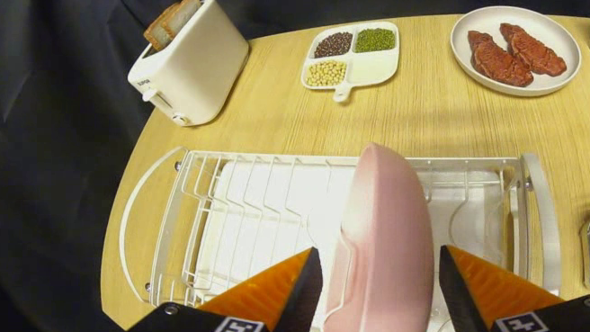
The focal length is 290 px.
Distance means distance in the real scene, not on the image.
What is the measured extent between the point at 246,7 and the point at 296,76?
332 mm

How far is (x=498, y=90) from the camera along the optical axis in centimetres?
28.0

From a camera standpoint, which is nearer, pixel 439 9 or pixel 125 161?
pixel 439 9

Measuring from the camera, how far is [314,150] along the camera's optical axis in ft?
1.21

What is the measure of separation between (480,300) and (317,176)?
0.26 m

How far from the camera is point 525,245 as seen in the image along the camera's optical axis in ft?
0.53

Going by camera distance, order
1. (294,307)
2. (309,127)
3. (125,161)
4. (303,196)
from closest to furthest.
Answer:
1. (294,307)
2. (303,196)
3. (309,127)
4. (125,161)

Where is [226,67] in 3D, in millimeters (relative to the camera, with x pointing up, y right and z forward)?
(188, -129, 482)

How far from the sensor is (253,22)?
664 millimetres

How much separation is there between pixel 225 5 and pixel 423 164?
0.67 meters

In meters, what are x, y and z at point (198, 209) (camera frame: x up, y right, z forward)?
(-0.070, -0.136, 0.392)

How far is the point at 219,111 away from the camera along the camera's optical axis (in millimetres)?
478

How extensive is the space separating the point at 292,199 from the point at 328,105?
15.7 centimetres

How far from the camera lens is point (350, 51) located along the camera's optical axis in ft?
1.35

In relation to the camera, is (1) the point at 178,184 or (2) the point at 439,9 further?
(2) the point at 439,9

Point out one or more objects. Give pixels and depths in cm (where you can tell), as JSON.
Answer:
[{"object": "white toaster", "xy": [192, 62], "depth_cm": 40.4}, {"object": "pink plate", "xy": [381, 264]}, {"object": "white wire dish rack", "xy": [223, 210]}]

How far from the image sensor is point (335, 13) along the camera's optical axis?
1.810 ft

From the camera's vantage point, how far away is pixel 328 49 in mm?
440
